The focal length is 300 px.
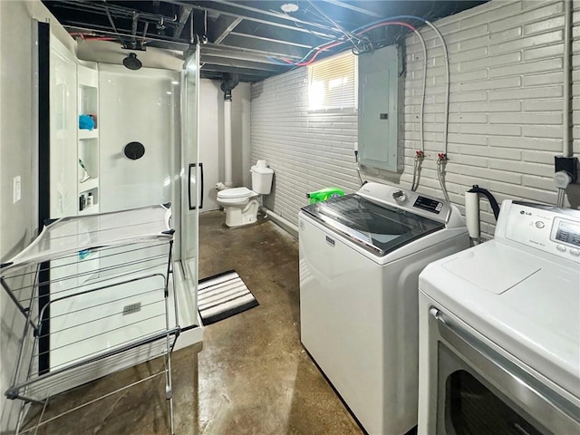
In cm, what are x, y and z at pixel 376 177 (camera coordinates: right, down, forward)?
(72, -33, 249)

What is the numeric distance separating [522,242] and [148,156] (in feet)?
9.24

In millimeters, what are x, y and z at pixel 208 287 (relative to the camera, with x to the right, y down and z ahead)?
(-753, 652, 2789)

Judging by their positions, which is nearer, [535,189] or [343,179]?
[535,189]

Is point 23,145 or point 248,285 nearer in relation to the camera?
point 23,145

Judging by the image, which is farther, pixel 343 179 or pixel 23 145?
pixel 343 179

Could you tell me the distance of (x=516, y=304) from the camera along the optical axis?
88cm

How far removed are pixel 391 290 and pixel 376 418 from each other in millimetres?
614

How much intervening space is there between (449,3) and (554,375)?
195 cm

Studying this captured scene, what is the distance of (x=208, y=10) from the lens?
1.90 meters

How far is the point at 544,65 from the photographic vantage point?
54.9 inches

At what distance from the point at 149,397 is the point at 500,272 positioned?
5.95ft

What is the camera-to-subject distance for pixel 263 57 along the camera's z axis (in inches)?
129

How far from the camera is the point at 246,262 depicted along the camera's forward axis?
3.30 meters

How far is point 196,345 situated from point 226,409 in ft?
1.91

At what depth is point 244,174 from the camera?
516 centimetres

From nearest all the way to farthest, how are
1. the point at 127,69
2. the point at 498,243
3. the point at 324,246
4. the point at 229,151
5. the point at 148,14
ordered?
the point at 498,243
the point at 324,246
the point at 148,14
the point at 127,69
the point at 229,151

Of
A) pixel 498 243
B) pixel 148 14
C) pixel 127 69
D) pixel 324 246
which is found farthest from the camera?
pixel 127 69

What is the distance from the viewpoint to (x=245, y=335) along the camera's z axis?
7.09ft

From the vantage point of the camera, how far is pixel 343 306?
149 cm

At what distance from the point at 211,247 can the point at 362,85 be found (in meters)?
2.47

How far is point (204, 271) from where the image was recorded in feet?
10.2

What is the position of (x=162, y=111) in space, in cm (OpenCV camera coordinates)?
(-117, -97, 275)
